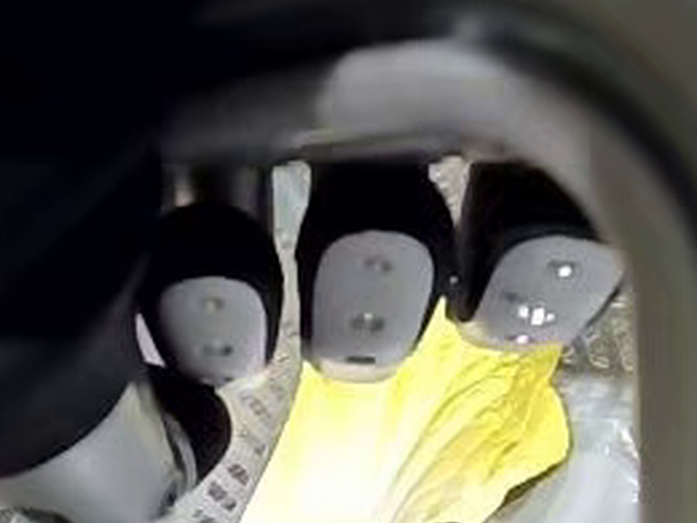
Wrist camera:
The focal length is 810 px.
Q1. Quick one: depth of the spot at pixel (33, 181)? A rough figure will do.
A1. 6 cm.

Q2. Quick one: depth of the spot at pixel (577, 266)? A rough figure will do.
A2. 10 cm.

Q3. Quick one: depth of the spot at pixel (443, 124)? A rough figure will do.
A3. 7 cm.

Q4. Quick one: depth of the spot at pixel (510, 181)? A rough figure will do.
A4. 10 cm.

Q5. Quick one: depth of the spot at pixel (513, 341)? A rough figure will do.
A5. 11 cm.

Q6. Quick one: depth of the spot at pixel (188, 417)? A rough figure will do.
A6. 11 cm.

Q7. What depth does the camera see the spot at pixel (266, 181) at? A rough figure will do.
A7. 11 cm.

